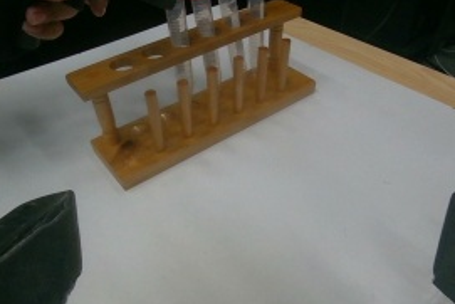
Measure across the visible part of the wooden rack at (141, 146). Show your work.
Physical size: about 19.3 cm
Opposite edges: (102, 129), (287, 58)
Apparent size = sqrt((287 - 102)^2 + (129 - 58)^2) = 198 px
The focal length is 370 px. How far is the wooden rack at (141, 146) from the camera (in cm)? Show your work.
Distance from the camera = focal length * physical size / apparent size = 370 * 19.3 / 198 = 36.1 cm
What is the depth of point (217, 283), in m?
0.253
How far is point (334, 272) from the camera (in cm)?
25.6
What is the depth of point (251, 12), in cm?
35.5
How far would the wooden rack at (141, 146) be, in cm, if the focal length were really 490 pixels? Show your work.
Distance from the camera = focal length * physical size / apparent size = 490 * 19.3 / 198 = 47.8 cm
